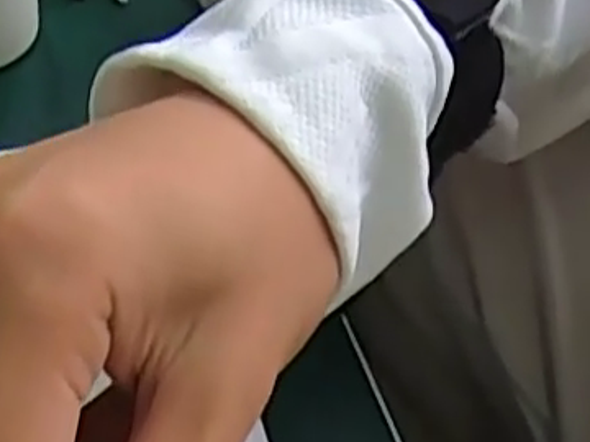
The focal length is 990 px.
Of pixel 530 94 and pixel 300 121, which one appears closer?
pixel 300 121

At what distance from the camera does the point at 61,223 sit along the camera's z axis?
161 millimetres

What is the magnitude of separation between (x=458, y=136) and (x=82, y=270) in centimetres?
12.4

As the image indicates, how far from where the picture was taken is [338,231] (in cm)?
20.5

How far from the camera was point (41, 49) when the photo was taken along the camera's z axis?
1.220ft

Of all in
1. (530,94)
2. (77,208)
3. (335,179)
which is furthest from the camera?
(530,94)

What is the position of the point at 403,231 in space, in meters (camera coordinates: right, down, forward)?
(0.025, 0.002, 0.230)

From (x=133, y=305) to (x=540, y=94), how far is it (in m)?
0.162

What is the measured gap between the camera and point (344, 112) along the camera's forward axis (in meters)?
0.209

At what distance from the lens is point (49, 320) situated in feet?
0.518

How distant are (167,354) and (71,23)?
237 mm

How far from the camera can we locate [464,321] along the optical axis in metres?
0.380

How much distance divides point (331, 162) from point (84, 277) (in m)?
0.063

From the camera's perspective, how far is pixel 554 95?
29.0 centimetres

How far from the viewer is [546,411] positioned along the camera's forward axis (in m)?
0.386

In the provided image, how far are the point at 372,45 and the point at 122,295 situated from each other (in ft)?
0.281

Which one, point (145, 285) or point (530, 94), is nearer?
point (145, 285)

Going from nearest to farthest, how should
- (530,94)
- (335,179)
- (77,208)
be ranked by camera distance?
(77,208)
(335,179)
(530,94)

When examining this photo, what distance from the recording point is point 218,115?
0.199 metres

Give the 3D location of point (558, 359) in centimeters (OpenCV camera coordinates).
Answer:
(9.7, 5.1, 37.7)

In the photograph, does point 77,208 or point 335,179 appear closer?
point 77,208

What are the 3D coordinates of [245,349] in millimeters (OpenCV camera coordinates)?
(-9, 24, 185)
